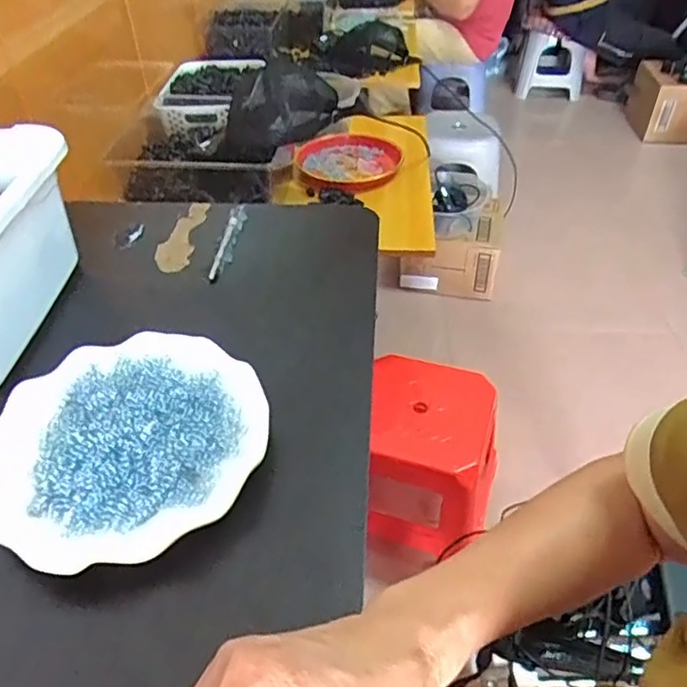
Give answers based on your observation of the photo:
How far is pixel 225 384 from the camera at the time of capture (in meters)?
0.431

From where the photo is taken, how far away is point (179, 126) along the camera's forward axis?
1.176m

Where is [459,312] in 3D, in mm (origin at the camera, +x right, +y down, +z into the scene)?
(321, -85, 1663)

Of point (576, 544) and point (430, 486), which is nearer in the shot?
point (576, 544)

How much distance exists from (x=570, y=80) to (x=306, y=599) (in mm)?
2501

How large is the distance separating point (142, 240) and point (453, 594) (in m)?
0.465

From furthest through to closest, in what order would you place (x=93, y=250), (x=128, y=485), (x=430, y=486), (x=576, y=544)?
(x=430, y=486) → (x=93, y=250) → (x=128, y=485) → (x=576, y=544)

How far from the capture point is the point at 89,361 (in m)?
0.448

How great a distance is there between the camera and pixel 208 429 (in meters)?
0.402

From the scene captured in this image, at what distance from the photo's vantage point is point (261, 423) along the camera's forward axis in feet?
1.321

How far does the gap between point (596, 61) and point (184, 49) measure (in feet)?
5.196

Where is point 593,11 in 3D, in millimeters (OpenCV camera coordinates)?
(909, -1205, 2179)

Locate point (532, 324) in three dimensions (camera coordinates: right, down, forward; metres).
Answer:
(0.520, -0.052, 1.651)

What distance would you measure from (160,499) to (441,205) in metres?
1.323

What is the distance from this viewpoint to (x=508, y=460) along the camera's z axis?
176.1cm

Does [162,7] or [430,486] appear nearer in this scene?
[430,486]

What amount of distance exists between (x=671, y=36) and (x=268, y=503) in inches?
105.64

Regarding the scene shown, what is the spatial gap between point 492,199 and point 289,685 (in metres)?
1.565

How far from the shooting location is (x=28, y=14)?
1.580m

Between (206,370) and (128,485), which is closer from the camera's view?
(128,485)

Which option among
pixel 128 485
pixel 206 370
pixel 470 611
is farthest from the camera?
pixel 206 370

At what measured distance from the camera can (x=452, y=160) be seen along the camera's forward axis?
66.55 inches

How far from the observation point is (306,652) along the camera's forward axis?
0.740ft
